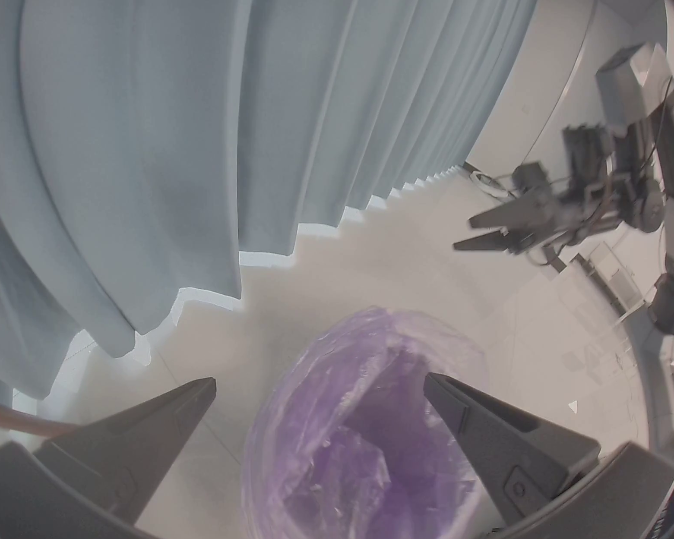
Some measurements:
Depth of the spot at pixel (480, 197) minus depth of the spot at pixel (131, 173)? Report lengths in centimeters. Number only. Answer: 154.4
depth of the spot at pixel (430, 96)
Report lengths in centimeters. Number only. Answer: 63.4
Depth check: which is nearer the camera, the spot at pixel (255, 310) or the spot at pixel (191, 373)? Answer: spot at pixel (191, 373)
Say which is more distant from the camera: the spot at pixel (282, 437) or the spot at pixel (413, 152). Answer: spot at pixel (413, 152)
Please compute the straight-line distance between the spot at pixel (255, 310) and the spot at pixel (191, 373). Report lengths in centimeters. Number only. Answer: 18.8
